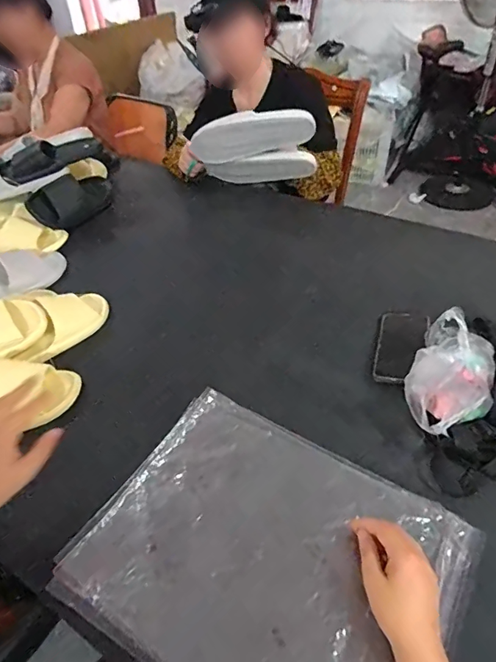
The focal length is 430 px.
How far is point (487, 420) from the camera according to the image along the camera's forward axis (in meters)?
0.58

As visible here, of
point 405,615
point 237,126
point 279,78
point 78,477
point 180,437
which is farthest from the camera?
point 279,78

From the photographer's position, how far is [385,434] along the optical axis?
624mm

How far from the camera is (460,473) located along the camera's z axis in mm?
549

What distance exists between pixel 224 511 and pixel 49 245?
30.35 inches

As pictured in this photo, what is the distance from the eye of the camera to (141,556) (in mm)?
500

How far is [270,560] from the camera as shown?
1.613 ft

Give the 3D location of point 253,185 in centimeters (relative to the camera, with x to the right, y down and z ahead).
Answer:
(1.6, -41.2, 122.7)

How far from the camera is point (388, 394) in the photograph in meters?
0.65

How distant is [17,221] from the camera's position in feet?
3.33

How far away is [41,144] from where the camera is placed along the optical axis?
1063 millimetres

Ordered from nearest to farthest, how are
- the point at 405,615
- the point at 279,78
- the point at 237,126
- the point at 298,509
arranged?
the point at 405,615 → the point at 298,509 → the point at 237,126 → the point at 279,78

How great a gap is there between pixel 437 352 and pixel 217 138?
0.71 metres

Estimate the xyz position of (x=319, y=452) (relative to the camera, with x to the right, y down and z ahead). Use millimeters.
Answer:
(96, 162, 580)

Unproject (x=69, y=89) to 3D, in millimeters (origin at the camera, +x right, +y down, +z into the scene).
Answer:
(-626, -848, 1513)

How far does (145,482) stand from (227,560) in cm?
14.0

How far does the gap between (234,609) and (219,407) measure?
250mm

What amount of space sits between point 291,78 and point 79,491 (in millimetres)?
1188

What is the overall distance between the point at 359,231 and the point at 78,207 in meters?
0.72

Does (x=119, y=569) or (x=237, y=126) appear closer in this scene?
(x=119, y=569)

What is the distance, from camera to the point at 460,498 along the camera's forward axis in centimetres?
54.0

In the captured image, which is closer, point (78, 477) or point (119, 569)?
point (119, 569)
